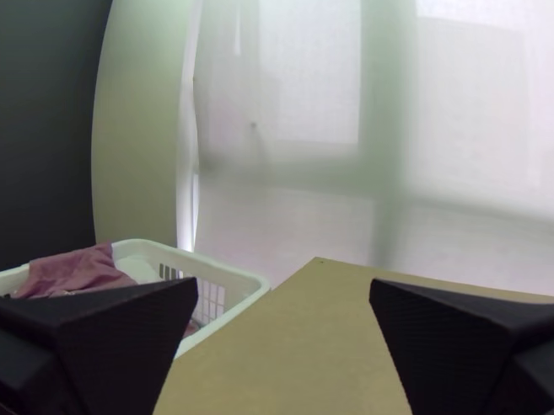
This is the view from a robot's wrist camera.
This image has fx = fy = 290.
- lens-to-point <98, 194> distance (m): 1.025
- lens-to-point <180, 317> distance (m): 0.088
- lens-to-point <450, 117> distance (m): 0.502
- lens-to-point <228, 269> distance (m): 0.540
